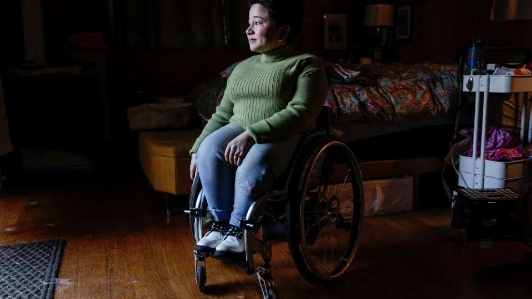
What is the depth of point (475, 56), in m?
2.576
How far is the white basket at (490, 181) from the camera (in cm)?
246.1
